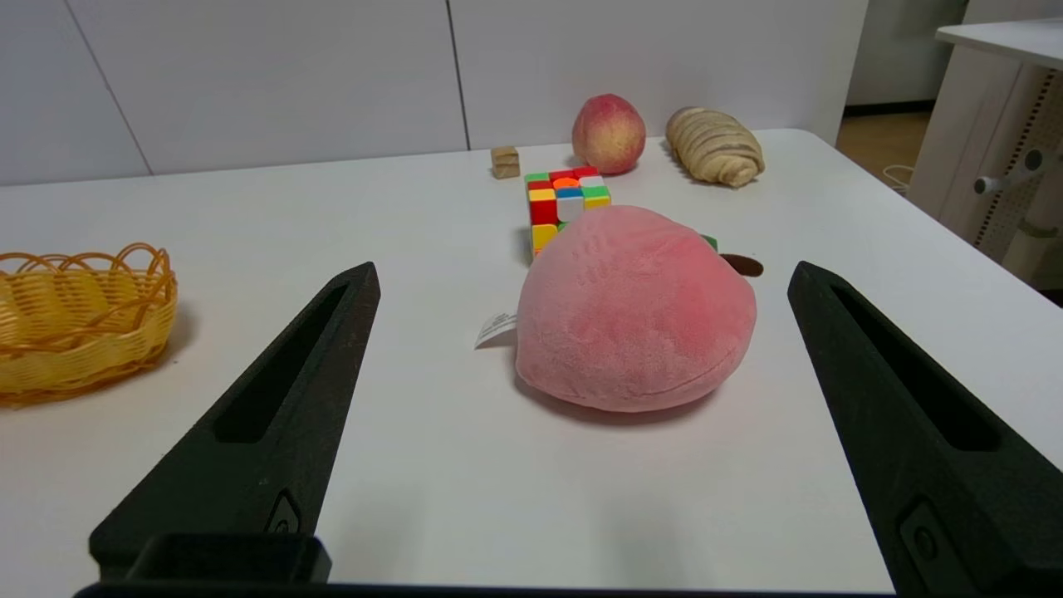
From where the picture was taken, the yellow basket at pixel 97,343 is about 0.31 metres away.
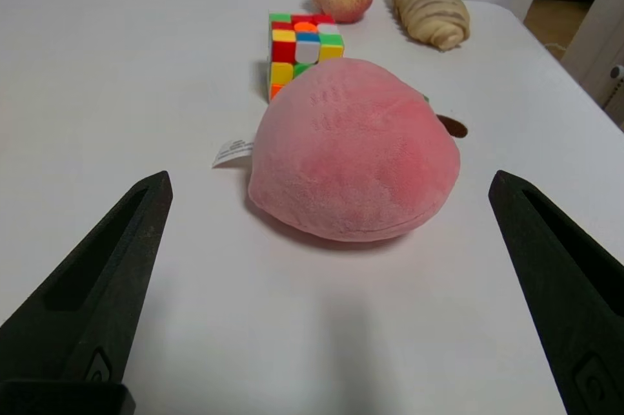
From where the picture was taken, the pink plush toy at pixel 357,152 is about 0.21 metres away.
